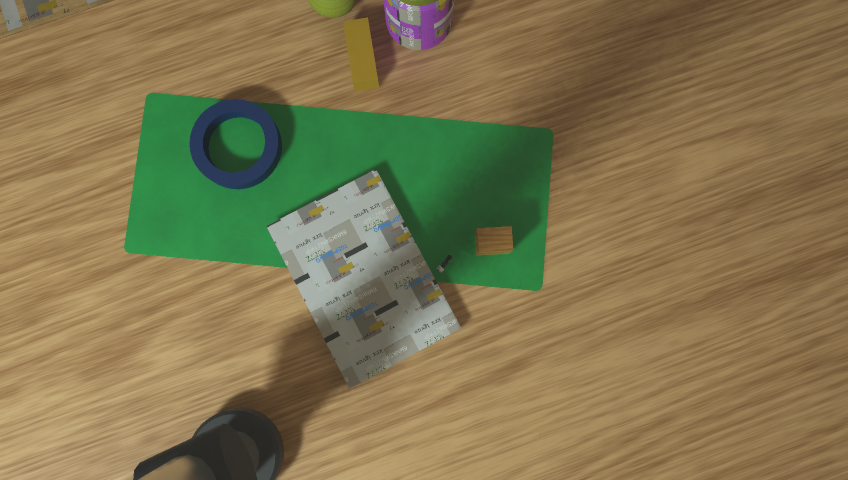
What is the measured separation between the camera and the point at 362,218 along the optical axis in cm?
86.5

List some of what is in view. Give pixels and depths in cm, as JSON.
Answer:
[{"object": "block", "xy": [361, 54], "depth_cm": 87.9}, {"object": "book", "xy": [363, 278], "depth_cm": 85.6}]

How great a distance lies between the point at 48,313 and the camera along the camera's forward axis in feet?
2.848

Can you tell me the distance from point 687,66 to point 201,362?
710 mm

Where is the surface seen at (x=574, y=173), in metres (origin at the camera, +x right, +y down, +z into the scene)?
(0.188, -0.083, 0.889)

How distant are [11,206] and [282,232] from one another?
34.3 cm

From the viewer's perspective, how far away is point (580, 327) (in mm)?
866

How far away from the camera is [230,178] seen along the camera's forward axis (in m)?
0.863

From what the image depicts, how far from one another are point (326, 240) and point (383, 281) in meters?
0.085

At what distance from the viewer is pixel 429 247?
877mm

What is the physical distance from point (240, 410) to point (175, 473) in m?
0.230

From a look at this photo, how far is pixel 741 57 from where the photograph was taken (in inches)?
35.74

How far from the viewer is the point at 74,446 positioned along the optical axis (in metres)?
0.849

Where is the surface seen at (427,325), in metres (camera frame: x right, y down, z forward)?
(0.004, 0.102, 0.849)

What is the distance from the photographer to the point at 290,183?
88.7 centimetres
